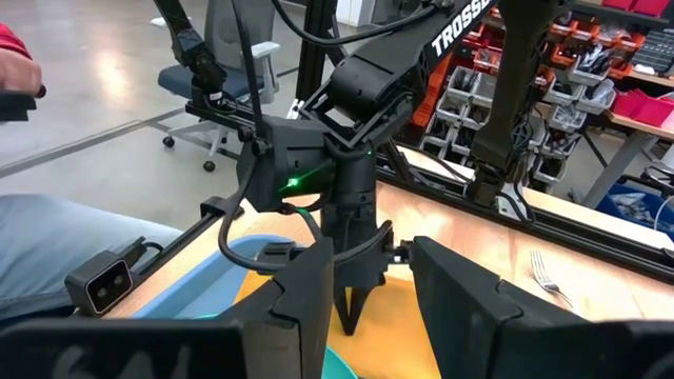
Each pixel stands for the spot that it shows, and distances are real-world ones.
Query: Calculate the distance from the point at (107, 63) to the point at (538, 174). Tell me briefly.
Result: Straight line: 3.79 meters.
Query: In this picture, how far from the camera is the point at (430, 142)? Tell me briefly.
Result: It's 2.29 meters away.
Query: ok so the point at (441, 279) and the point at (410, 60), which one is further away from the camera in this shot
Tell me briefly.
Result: The point at (410, 60), I'd say.
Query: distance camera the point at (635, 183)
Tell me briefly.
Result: Estimated at 2.74 meters.
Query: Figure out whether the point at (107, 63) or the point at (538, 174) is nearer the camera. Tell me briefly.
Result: Looks like the point at (538, 174).
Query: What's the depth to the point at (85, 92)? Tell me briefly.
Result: Somewhere near 2.67 meters.
